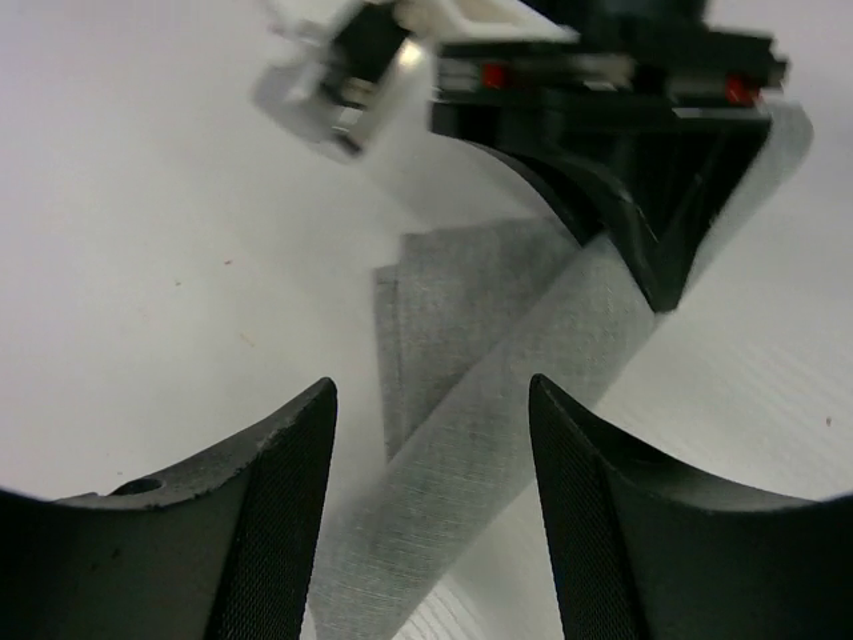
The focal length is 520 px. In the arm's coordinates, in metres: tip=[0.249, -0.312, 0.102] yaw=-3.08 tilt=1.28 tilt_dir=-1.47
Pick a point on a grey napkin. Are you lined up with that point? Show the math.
Grey napkin: pixel (463, 466)
Spot straight below the gripper: (449, 427)
Error right in the picture ≈ 0.004 m
Error up in the picture ≈ -0.015 m
Picture right, in the arm's axes = (cos(yaw), sin(yaw)) = (cos(-3.08), sin(-3.08)) = (-0.998, -0.062)
Picture up, in the arm's axes = (-sin(yaw), cos(yaw)) = (0.062, -0.998)
Move = error right * picture right + error up * picture up = 0.004 * (-0.998, -0.062) + (-0.015) * (0.062, -0.998) = (-0.005, 0.015) m
New position = tip + move = (0.249, -0.312) + (-0.005, 0.015) = (0.244, -0.297) m
Distance to move = sqrt((-0.005)^2 + 0.015^2) = 0.016 m
Lined up (within 0.02 m)? 0.016 < 0.02, so yes
